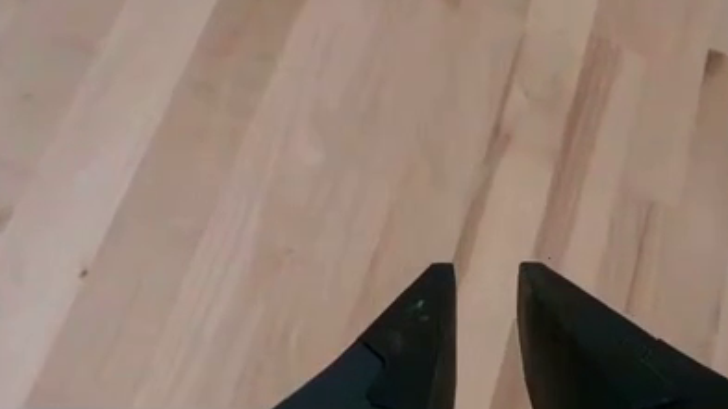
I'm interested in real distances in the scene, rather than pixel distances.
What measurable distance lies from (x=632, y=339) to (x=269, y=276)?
0.292m

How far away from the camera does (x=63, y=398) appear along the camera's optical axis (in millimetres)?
324

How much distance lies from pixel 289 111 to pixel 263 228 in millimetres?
72

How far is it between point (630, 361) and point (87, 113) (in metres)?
0.346

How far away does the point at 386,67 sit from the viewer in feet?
1.240

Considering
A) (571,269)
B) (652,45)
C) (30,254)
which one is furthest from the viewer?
(652,45)

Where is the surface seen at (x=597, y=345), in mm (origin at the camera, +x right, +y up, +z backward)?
(27, -16, -68)

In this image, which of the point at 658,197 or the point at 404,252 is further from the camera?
the point at 658,197

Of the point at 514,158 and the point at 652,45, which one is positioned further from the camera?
the point at 652,45

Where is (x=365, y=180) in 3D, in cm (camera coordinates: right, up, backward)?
(0.2, 1.5, -36.4)

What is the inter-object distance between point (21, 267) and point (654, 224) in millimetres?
375

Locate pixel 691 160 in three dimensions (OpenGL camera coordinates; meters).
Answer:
(0.230, 0.031, -0.395)

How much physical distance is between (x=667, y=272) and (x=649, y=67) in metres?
0.146

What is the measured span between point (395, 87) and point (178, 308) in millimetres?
180

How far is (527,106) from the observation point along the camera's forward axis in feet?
1.266

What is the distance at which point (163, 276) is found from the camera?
340 millimetres

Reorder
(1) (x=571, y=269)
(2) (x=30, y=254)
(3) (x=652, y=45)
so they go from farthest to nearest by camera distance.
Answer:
(3) (x=652, y=45) > (1) (x=571, y=269) > (2) (x=30, y=254)

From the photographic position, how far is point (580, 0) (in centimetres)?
40.6

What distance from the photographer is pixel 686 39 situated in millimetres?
413

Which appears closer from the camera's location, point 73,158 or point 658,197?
point 73,158

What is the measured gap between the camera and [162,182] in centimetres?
34.9

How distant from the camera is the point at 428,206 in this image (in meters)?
0.366

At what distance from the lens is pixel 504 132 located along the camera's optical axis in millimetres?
381
